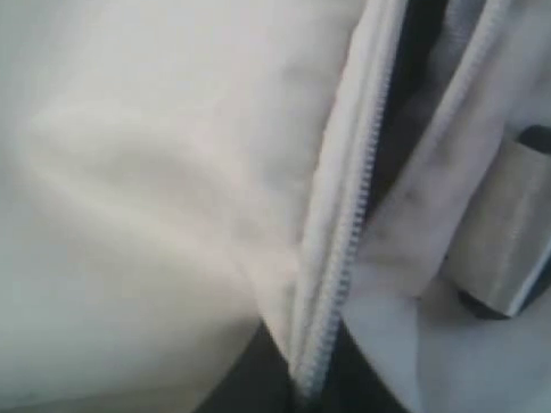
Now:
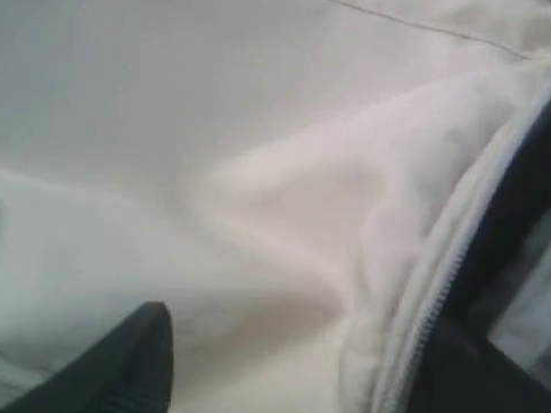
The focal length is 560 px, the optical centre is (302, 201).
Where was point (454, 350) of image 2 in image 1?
on the gripper
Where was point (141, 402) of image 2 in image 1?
on the gripper
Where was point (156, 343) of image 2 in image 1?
on the gripper
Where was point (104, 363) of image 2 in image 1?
on the gripper
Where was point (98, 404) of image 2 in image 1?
on the gripper
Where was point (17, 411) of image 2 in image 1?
on the gripper
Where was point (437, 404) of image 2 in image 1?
on the gripper
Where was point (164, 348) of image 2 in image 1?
on the gripper
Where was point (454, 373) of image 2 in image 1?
on the gripper
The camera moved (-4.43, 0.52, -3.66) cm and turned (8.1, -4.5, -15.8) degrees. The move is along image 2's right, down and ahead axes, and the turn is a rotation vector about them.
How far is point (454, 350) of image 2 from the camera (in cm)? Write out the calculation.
In image 1: it moves with the camera, so can't triangulate
Depth by eye ≈ 10.2 cm
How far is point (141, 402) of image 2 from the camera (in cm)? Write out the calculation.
In image 1: it moves with the camera, so can't triangulate
Depth by eye ≈ 9.9 cm
